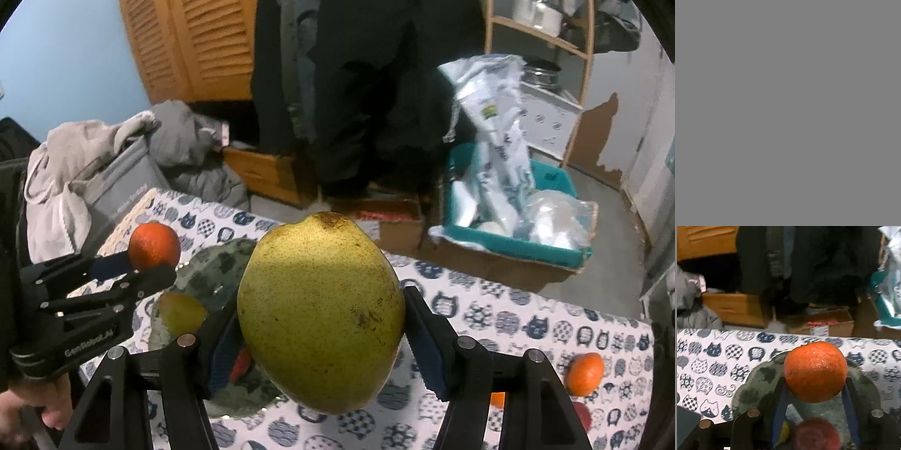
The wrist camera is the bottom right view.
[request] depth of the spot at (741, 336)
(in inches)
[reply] That's 14.4 inches.
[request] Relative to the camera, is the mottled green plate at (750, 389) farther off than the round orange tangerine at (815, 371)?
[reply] yes
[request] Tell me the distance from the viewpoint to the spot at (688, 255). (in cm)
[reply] Approximately 58.5 centimeters.
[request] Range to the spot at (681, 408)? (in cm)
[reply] 27.3 centimeters or so.
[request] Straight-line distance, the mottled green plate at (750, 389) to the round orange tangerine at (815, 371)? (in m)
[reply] About 0.237 meters apart.
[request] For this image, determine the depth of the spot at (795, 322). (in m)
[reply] About 0.784 meters from the camera.
